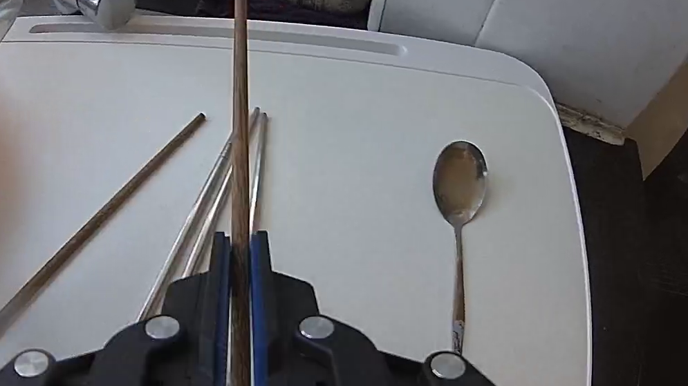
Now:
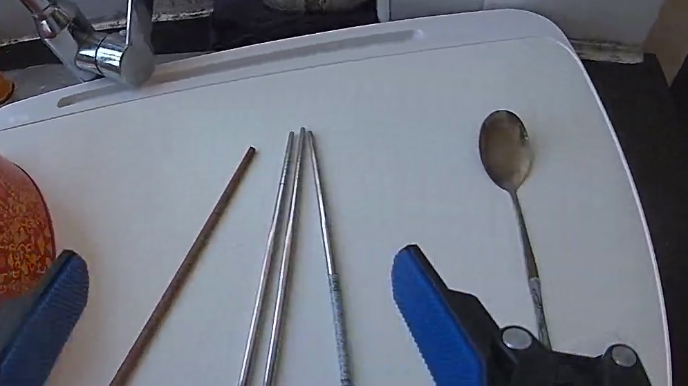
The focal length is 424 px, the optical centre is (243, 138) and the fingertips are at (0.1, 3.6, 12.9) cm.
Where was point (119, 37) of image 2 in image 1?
out of view
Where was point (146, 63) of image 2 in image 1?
[124, 8]
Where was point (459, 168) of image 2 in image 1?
[407, 188]
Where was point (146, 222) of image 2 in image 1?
[78, 159]
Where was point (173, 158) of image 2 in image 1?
[122, 105]
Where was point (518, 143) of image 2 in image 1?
[475, 178]
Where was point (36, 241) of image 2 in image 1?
out of view
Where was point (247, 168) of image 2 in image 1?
[193, 132]
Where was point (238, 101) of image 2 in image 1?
[204, 67]
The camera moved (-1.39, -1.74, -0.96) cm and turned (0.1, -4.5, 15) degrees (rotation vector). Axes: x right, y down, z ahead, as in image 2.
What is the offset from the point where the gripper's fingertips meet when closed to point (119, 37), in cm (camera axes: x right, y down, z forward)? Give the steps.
Same point in image 1: out of view, so can't triangulate
Estimated depth ≈ 34.0 cm
Right of the camera ≈ -10.4 cm
Down from the camera ≈ -8.5 cm
Offset = (right, down, depth) - fingertips = (-10.4, -8.5, 34.0) - (0.1, 3.6, 12.9) = (-10.5, -12.1, 21.1) cm
Between the fingers? no
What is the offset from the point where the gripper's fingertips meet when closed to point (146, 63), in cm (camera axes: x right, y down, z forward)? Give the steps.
Same point in image 1: (124, 8)
Lens distortion: too large to triangulate
Estimated depth ≈ 35.5 cm
Right of the camera ≈ -8.4 cm
Down from the camera ≈ -6.5 cm
Offset = (right, down, depth) - fingertips = (-8.4, -6.5, 35.5) - (0.1, 3.6, 12.9) = (-8.5, -10.1, 22.6) cm
Between the fingers? no
